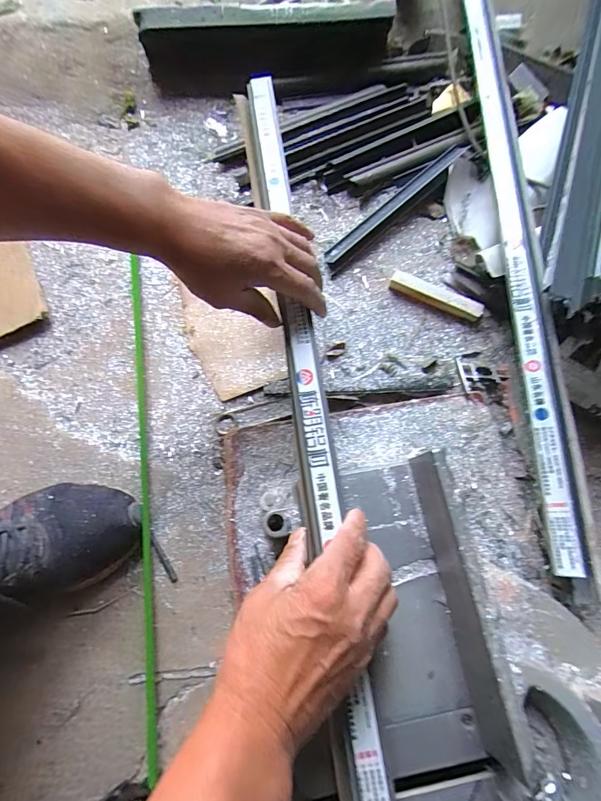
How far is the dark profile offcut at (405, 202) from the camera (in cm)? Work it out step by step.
Edge pixels: (326, 268), (468, 146)
Real span ≈ 27.0 cm
Span in pixels = √((468 − 326)² + (268 − 146)²) = 187 px
Focal length ≈ 400 px
Distance from the camera = focal length × real span / span in pixels = 400 × 27.0 / 187 = 57.8 cm
